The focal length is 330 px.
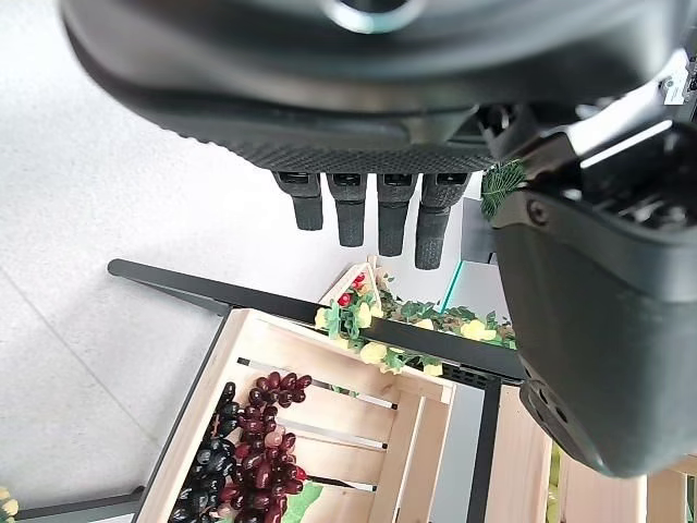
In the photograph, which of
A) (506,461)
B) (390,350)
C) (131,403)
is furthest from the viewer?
(131,403)

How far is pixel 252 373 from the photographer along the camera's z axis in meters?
0.406

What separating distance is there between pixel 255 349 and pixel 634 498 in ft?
1.182

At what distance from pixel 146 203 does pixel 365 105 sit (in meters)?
0.748

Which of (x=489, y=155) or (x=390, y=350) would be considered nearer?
(x=489, y=155)

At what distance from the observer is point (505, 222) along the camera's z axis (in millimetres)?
72

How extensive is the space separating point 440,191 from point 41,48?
27.60 inches

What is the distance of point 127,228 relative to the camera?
62.7 cm

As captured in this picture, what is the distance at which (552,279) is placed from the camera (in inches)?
2.57

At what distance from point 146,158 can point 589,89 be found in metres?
0.775

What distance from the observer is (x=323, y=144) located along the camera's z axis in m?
0.062

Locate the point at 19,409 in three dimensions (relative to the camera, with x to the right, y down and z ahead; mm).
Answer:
(-538, 211, 507)

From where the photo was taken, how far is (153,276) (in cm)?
57.1

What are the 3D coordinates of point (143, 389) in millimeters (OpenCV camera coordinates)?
(-460, 241, 689)

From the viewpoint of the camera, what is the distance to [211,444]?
38.1 cm

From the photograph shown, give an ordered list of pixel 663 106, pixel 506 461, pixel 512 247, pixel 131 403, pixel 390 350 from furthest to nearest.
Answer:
1. pixel 131 403
2. pixel 390 350
3. pixel 506 461
4. pixel 512 247
5. pixel 663 106

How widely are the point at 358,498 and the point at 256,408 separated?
23.0cm

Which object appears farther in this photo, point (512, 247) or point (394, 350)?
point (394, 350)

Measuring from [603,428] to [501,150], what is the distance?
62 millimetres

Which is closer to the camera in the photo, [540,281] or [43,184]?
[540,281]

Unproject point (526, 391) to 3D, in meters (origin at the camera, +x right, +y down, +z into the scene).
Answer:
(0.049, 0.035, 0.100)

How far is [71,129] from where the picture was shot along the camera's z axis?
20.97 inches

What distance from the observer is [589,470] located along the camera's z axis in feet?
0.833
